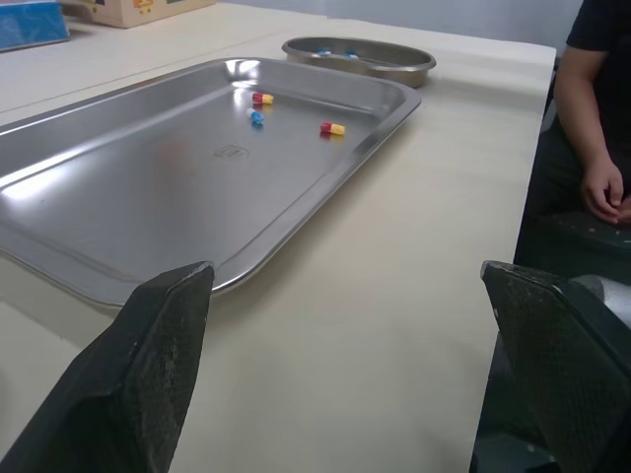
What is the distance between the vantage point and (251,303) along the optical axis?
0.159m

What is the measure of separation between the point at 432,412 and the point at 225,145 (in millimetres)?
224

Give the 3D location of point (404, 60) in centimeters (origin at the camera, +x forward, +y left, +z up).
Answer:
(45.6, -10.2, 20.8)

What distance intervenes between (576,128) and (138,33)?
90.2 centimetres

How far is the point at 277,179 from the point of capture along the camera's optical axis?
24.5 cm

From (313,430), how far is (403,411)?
31mm

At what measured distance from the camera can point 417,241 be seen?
199 millimetres

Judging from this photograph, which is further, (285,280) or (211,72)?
(211,72)

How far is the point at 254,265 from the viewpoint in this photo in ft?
0.500

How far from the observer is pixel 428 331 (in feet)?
0.504

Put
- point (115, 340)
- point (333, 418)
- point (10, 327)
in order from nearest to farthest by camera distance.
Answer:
point (115, 340), point (333, 418), point (10, 327)

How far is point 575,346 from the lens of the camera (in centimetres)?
6.8

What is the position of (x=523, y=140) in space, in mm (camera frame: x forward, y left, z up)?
(312, -166, 78)

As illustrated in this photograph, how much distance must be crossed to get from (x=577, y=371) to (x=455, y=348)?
0.082 meters

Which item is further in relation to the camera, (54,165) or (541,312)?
(54,165)

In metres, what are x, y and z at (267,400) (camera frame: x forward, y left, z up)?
(0.125, 0.016, -0.053)

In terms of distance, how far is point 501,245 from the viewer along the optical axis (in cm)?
20.0

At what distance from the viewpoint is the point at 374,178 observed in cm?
24.9

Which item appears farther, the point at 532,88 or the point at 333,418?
the point at 532,88

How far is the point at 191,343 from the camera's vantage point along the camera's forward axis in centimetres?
8.3

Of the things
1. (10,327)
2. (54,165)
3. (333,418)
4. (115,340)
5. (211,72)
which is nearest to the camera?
(115,340)

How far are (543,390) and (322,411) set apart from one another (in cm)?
7.0

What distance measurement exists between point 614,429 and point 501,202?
192 millimetres
